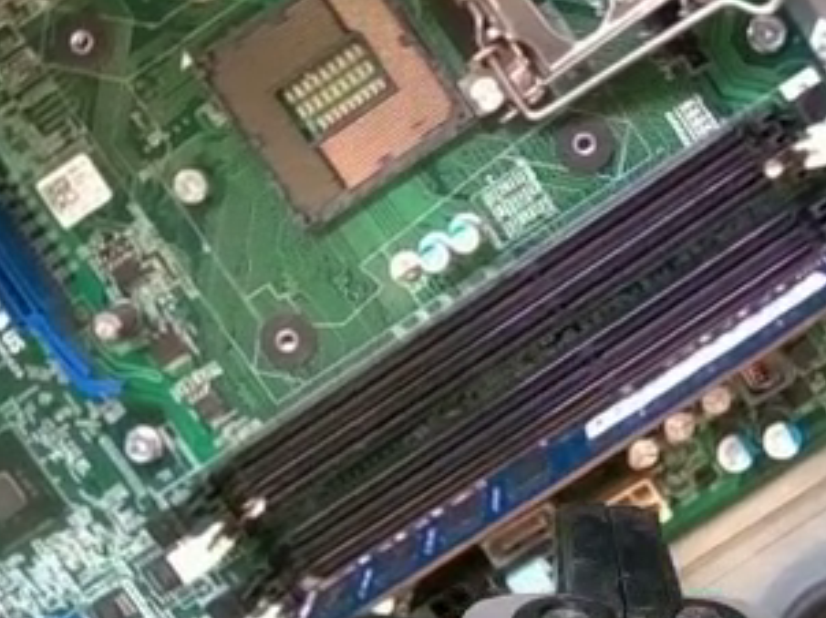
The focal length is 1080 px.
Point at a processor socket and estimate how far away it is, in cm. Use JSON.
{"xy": [343, 99], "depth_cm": 22.3}
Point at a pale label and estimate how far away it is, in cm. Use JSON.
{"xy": [712, 340], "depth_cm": 20.9}
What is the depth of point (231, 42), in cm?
22.1
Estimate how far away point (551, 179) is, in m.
0.225
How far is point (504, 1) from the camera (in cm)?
21.4
